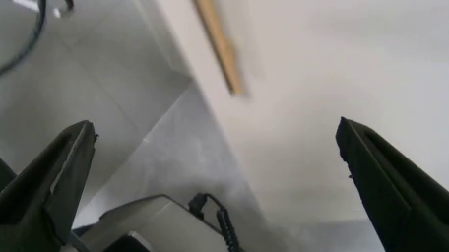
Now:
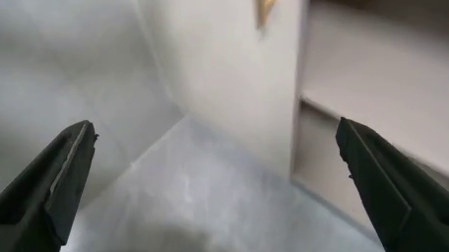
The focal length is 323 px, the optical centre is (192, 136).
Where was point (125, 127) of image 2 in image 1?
[132, 99]
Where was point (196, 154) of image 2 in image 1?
[204, 117]
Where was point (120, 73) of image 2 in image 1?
[118, 43]
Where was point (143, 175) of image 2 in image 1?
[156, 146]
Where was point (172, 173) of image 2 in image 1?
[184, 139]
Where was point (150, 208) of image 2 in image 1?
[166, 174]
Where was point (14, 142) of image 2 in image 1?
[29, 118]
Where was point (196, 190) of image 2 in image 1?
[208, 150]
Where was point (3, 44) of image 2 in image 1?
[5, 21]
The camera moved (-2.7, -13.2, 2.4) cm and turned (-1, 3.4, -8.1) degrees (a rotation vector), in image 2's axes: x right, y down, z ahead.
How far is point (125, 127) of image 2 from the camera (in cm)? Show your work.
Match in image 1: (132, 99)
Lens distortion: small
With the camera's turn undone = (132, 99) rotated by (1, -3.4, 8.1) degrees = (118, 83)
Parallax in y = 83 - 127 = -44 px
Pixels from centre = 83 - 136 = -53 px
Depth = (focal length * move down - pixels from centre * move ahead) / parallax = (323 * (-13.2) - (-53) * 2.4) / (-44) = (-4263.6 - (-127.2)) / (-44) = -4136.4 / (-44) = 94.0 cm
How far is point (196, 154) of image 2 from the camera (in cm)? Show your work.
Match in image 1: (204, 117)
Lens distortion: small
With the camera's turn undone = (204, 117) rotated by (1, -3.4, 8.1) degrees = (188, 112)
Parallax in y = 112 - 154 = -42 px
Pixels from centre = 112 - 136 = -24 px
Depth = (focal length * move down - pixels from centre * move ahead) / parallax = (323 * (-13.2) - (-24) * 2.4) / (-42) = (-4263.6 - (-57.6)) / (-42) = -4206 / (-42) = 100.1 cm
